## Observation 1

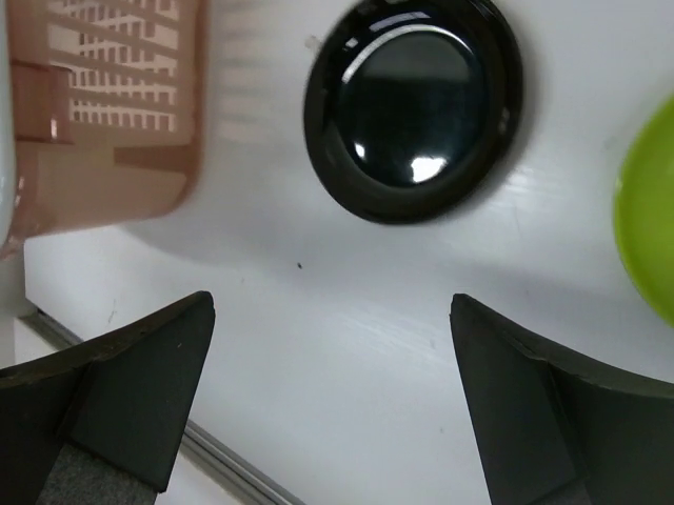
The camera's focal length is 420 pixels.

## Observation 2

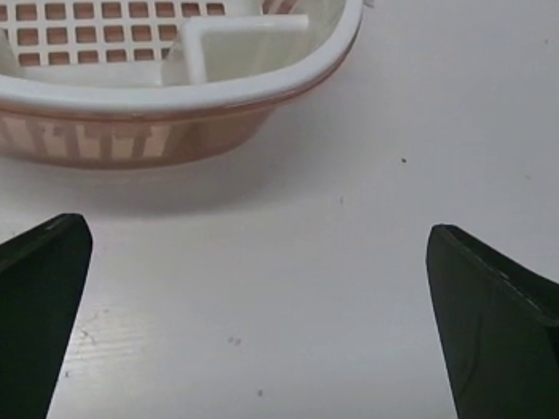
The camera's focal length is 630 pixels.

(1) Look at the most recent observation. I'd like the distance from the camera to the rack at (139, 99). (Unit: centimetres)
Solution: about 32.0 centimeters
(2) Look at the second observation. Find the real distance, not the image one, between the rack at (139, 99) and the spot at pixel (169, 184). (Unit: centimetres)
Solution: about 16.7 centimeters
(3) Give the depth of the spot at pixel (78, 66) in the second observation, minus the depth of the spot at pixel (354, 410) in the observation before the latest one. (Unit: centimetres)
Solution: 15.1 centimeters
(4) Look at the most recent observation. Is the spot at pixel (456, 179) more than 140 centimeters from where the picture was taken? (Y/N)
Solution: N
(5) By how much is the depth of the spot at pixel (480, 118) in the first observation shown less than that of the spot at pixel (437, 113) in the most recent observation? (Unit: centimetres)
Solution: 32.5 centimeters
